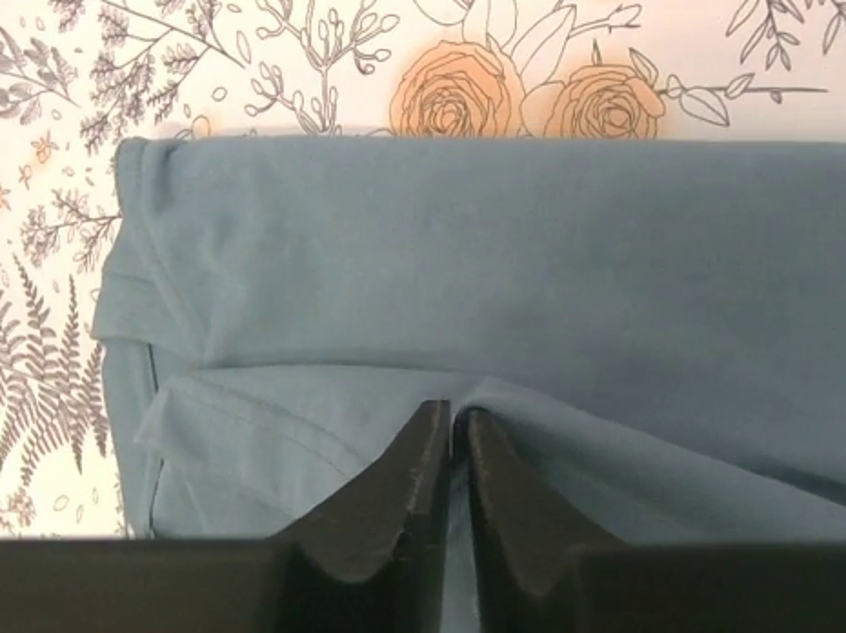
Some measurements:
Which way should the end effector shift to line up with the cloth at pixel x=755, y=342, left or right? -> Right.
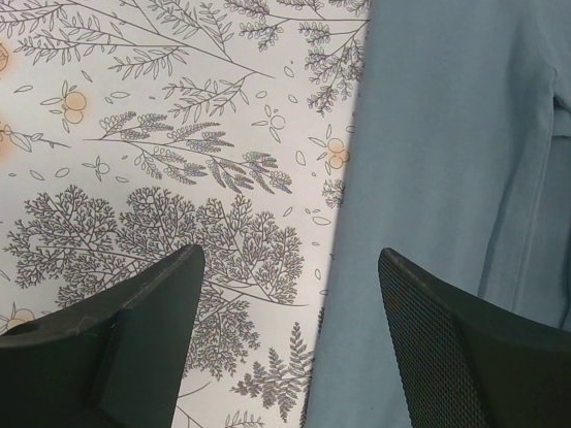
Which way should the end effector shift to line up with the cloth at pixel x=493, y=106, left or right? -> Right.
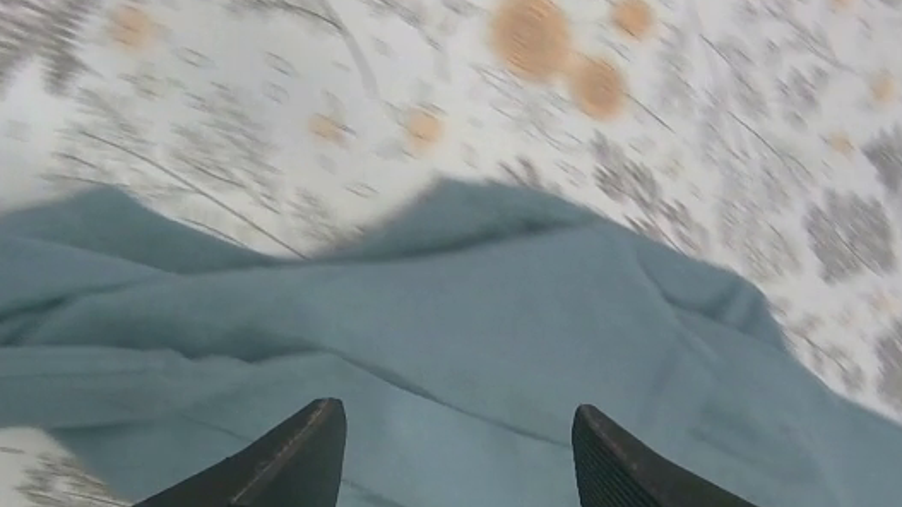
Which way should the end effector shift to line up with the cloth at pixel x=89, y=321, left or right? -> Left.
